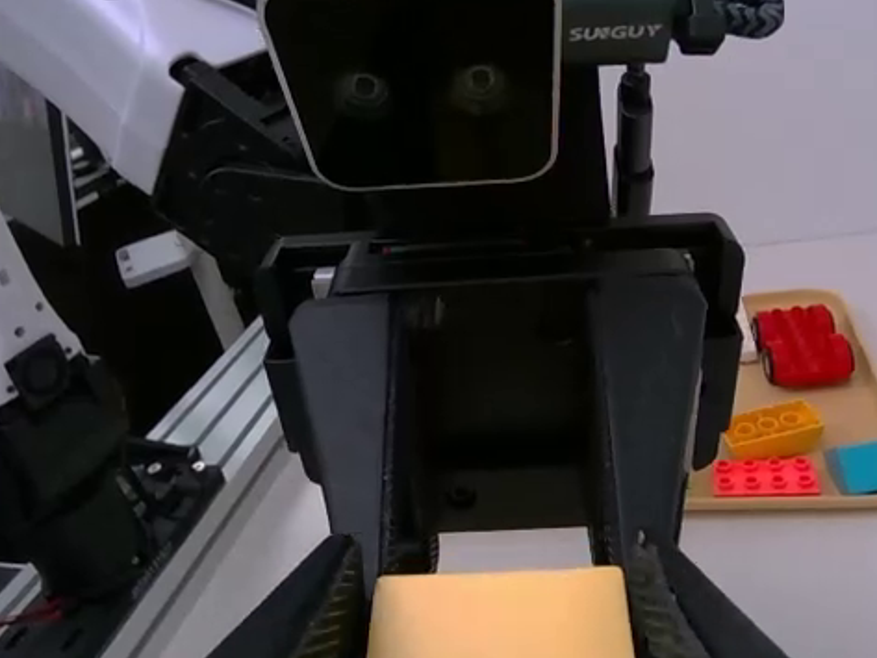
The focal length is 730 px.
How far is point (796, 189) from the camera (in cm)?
73.9
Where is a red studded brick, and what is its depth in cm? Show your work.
Pixel: (766, 479)
Edges: (712, 477), (816, 477)
Apparent span = 816 - 712 = 104 px
Physical span ≈ 6.3 cm
Distance from the camera = focal length * physical span / apparent span = 730 * 6.3 / 104 = 44.2 cm
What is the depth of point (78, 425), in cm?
41.3
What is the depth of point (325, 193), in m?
0.217
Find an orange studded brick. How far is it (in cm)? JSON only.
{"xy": [774, 427], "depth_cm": 49.2}
